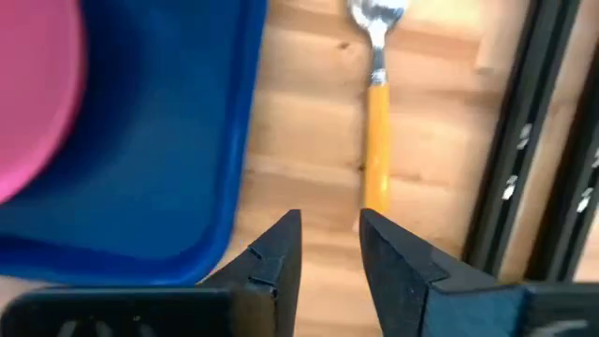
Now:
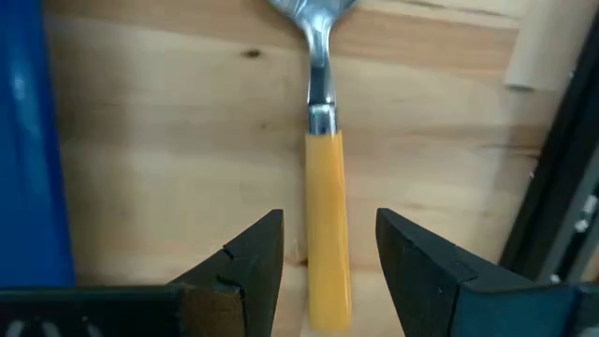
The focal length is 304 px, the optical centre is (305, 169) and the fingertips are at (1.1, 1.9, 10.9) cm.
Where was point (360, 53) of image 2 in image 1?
[399, 48]
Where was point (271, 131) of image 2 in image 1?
[349, 87]
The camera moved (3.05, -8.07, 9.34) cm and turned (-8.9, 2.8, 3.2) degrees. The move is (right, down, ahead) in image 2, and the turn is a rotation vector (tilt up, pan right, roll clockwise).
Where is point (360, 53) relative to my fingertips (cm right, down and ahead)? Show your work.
Match in image 1: (399, 48)
Lens distortion: small
Without the rotation = (399, 48) rotated by (8.9, -2.8, -3.2) degrees = (381, -14)
Parallax in y = -14 − 53 = -67 px
Pixels from centre = -14 − 169 = -183 px
Depth = (focal length × move down − pixels from centre × move ahead) ÷ parallax = (304 × (-8.07) − (-183) × 9.34) ÷ (-67) = (-2453.28 − (-1709.22)) ÷ (-67) = -744.06 ÷ (-67) = 11.1 cm
Right of the camera = (x − centre x) × depth ÷ focal length = (360 − 305) × 11.1 ÷ 304 = 2.0 cm
Down from the camera = (y − centre y) × depth ÷ focal length = (53 − 169) × 11.1 ÷ 304 = -4.2 cm
From the fingertips = (right, down, depth) − fingertips = (2.0, -4.2, 11.1) − (1.1, 1.9, 10.9) = (0.9, -6.1, 0.2) cm
Between the fingers? no
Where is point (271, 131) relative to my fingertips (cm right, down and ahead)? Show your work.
Match in image 1: (349, 87)
Lens distortion: small
Without the rotation = (349, 87) rotated by (8.9, -2.8, -3.2) degrees = (330, 32)
Parallax in y = 32 − 131 = -99 px
Pixels from centre = 32 − 169 = -137 px
Depth = (focal length × move down − pixels from centre × move ahead) ÷ parallax = (304 × (-8.07) − (-137) × 9.34) ÷ (-99) = (-2453.28 − (-1279.58)) ÷ (-99) = -1173.7 ÷ (-99) = 11.9 cm
Right of the camera = (x − centre x) × depth ÷ focal length = (271 − 305) × 11.9 ÷ 304 = -1.3 cm
Down from the camera = (y − centre y) × depth ÷ focal length = (131 − 169) × 11.9 ÷ 304 = -1.5 cm
From the fingertips = (right, down, depth) − fingertips = (-1.3, -1.5, 11.9) − (1.1, 1.9, 10.9) = (-2.4, -3.4, 1.0) cm
Between the fingers? no
